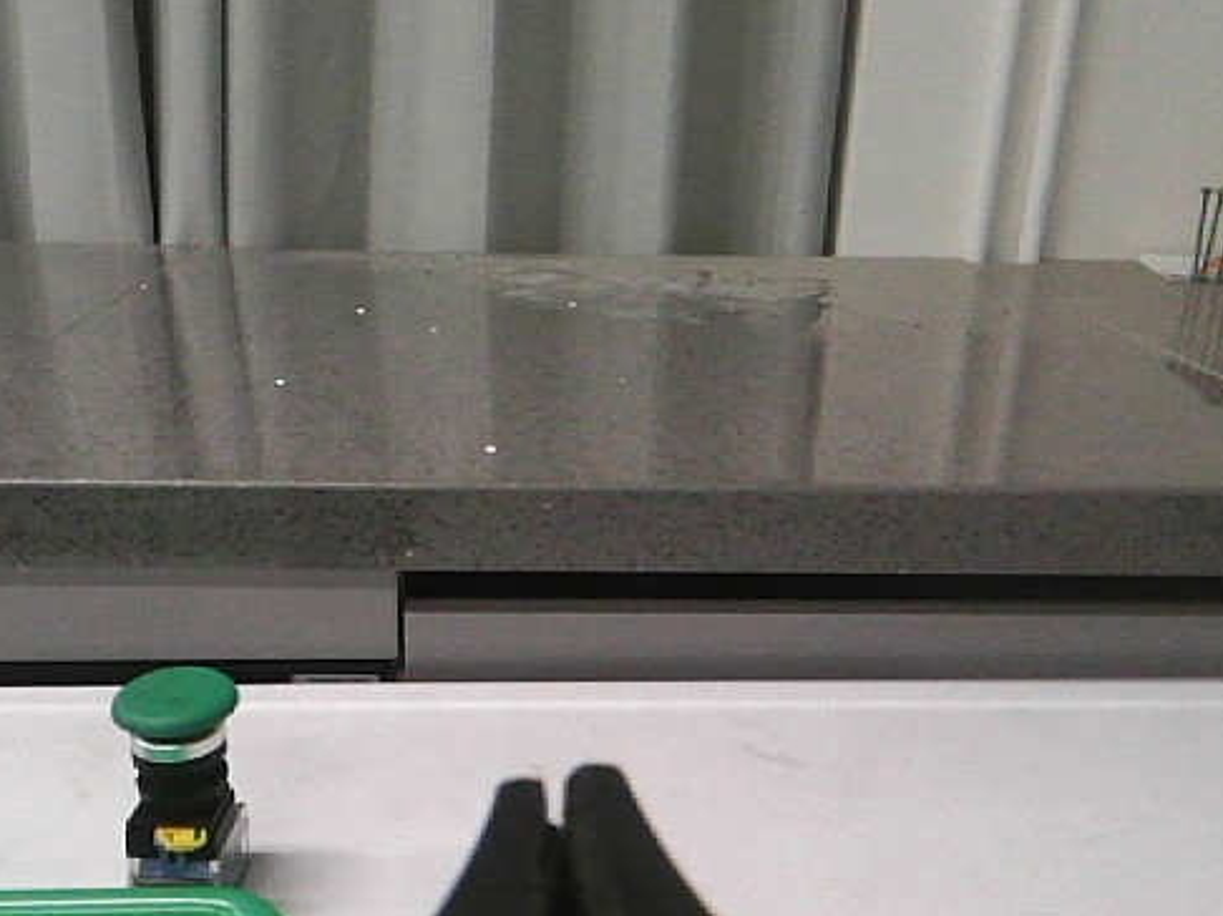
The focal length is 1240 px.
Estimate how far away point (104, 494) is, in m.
0.515
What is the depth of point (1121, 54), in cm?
103.9
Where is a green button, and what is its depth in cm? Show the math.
Location: (177, 776)
Edges: (172, 667), (185, 881)
Apparent size = sqrt((185 - 172)**2 + (881 - 667)**2) = 214 px
Physical size ~ 6.8 cm
Depth = focal length * physical size / apparent size = 1240 * 6.8 / 214 = 39.4 cm
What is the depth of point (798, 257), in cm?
109.5
